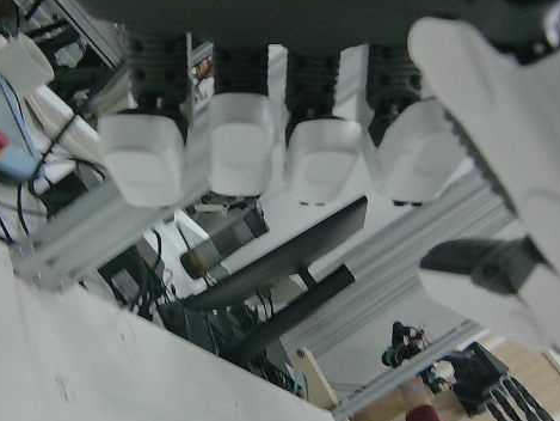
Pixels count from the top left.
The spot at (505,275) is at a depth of 11.3 cm.
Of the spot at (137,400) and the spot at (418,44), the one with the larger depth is the spot at (137,400).
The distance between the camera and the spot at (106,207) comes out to 48.8 cm.
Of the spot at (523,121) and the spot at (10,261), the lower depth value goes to the spot at (523,121).
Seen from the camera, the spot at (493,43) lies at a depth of 7.4 cm.
